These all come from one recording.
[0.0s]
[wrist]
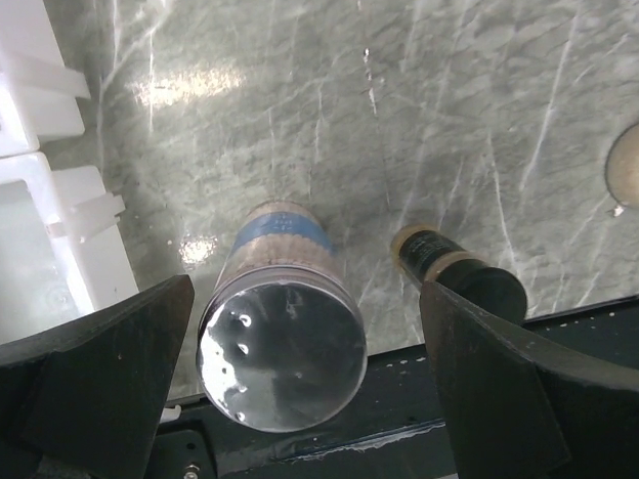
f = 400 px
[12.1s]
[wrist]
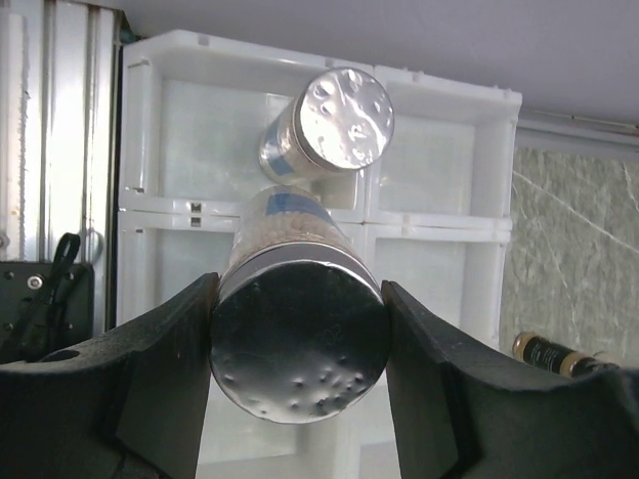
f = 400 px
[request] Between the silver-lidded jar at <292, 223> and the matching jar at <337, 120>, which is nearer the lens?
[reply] The silver-lidded jar.
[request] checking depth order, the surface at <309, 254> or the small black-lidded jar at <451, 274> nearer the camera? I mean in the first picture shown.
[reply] The surface at <309, 254>.
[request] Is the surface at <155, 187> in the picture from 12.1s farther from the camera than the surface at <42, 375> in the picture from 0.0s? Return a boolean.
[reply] True
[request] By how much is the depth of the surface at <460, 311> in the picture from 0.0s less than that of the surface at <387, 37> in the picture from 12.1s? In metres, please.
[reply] 0.211 m.
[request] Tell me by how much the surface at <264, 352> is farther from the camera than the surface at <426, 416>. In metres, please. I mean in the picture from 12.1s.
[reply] About 0.025 m.
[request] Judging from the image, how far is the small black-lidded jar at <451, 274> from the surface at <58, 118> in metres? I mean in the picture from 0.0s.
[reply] About 0.218 m.
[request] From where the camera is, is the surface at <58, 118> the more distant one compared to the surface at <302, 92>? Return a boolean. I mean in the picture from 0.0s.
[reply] False
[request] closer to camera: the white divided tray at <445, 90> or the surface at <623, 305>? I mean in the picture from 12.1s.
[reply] The white divided tray at <445, 90>.
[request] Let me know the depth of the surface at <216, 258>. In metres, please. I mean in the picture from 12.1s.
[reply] About 0.355 m.
